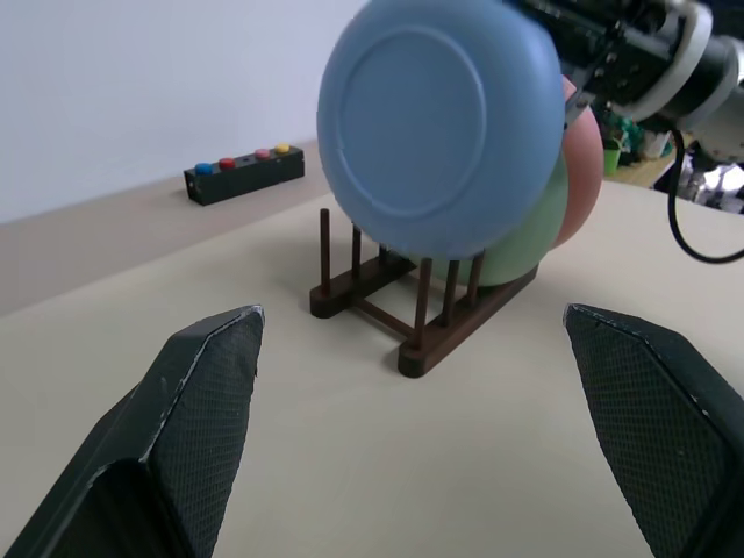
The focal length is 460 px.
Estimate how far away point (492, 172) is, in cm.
26.1
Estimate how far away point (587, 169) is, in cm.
37.4
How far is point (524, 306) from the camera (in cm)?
42.4
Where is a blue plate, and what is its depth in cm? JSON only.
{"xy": [427, 61], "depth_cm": 25.9}
